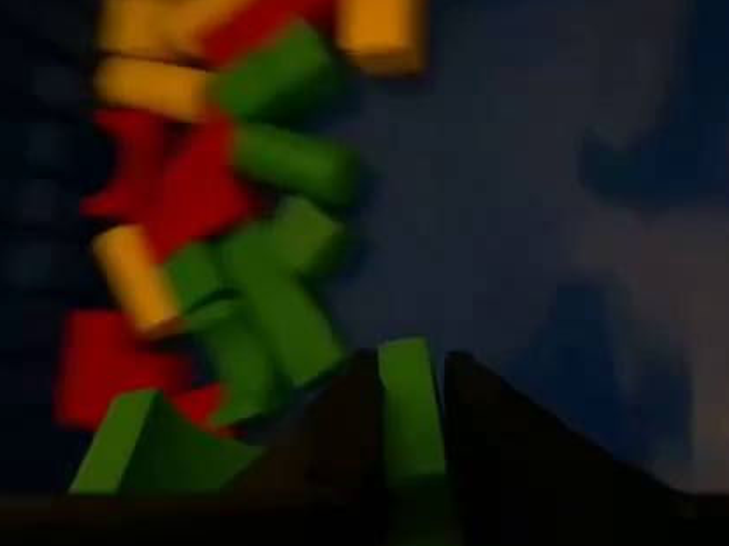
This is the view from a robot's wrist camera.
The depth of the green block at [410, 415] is 8.7 cm.
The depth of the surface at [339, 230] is 27.8 cm.
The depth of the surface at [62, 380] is 31.5 cm.
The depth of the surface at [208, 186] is 30.1 cm.
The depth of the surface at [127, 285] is 31.1 cm.
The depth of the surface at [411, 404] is 8.8 cm.
